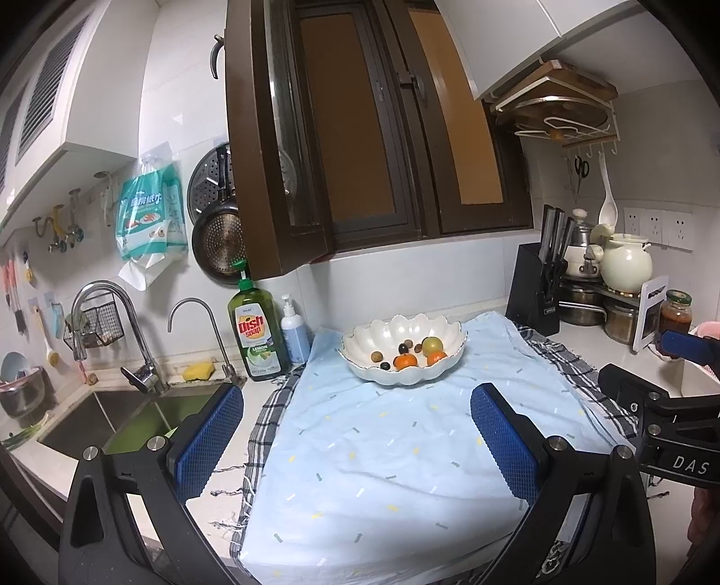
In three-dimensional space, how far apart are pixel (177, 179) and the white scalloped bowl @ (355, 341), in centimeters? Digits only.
66.0
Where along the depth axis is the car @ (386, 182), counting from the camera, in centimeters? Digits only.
car not found
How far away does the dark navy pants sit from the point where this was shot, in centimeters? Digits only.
not in frame
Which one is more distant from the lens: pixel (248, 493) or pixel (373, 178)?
pixel (373, 178)
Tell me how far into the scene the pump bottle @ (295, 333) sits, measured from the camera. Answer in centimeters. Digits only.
66.2
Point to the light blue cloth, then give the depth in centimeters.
(383, 450), 37.5 cm
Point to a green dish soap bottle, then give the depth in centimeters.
(256, 333), 61.2 cm
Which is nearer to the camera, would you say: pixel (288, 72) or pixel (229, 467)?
pixel (229, 467)
